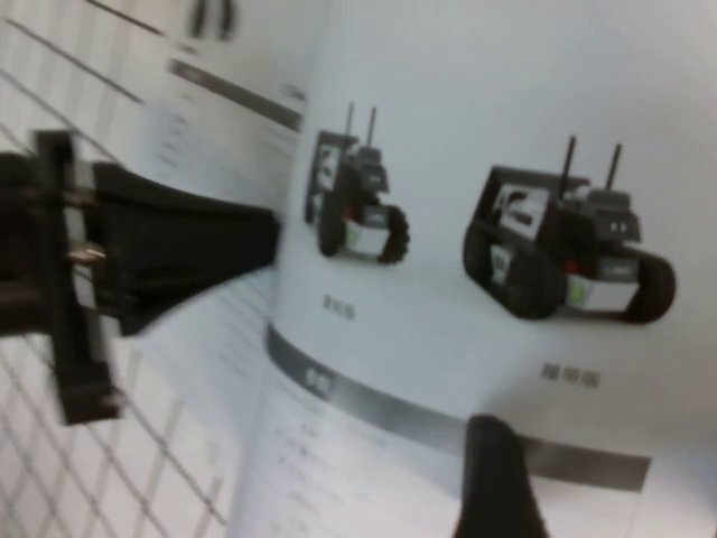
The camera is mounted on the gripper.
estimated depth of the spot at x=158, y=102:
393 millimeters
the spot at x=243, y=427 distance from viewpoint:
328 millimeters
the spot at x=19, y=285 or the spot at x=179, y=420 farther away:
The spot at x=179, y=420
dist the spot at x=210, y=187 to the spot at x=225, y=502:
158 millimeters
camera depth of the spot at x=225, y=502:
336 millimeters
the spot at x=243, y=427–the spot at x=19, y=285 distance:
133 millimeters
